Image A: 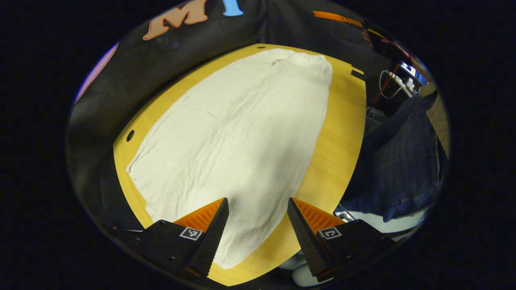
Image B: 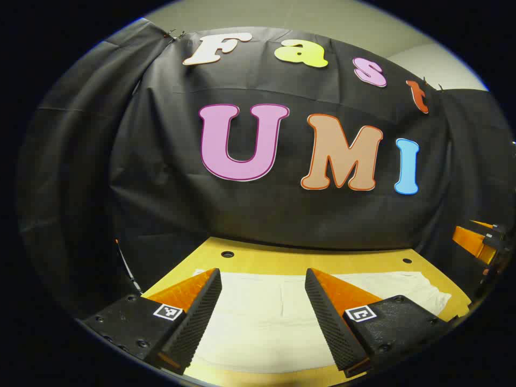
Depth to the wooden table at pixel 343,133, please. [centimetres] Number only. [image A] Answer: 21.9
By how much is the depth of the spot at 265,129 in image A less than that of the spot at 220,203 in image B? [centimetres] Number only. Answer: 36.6
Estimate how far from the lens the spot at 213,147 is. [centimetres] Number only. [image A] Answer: 20.7
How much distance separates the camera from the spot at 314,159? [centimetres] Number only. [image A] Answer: 19.8
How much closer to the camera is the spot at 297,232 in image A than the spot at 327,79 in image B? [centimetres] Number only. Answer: 39.6
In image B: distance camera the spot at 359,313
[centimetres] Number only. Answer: 6.6
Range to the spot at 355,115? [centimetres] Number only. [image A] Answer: 24.2
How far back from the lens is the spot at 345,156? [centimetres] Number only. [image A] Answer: 19.8
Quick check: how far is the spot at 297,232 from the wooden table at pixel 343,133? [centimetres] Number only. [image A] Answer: 22.3
